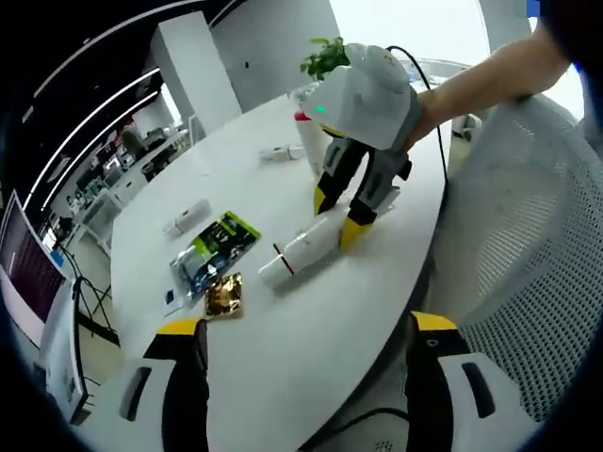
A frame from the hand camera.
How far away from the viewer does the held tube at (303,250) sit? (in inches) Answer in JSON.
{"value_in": 8.7}
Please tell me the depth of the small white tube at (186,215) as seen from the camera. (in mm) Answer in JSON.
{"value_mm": 360}
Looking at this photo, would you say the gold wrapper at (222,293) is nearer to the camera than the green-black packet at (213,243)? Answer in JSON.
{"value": true}
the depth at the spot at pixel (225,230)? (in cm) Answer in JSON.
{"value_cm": 32.9}
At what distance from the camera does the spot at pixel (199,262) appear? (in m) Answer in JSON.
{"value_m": 0.291}
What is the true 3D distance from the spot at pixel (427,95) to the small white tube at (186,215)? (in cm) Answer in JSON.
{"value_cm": 43.7}
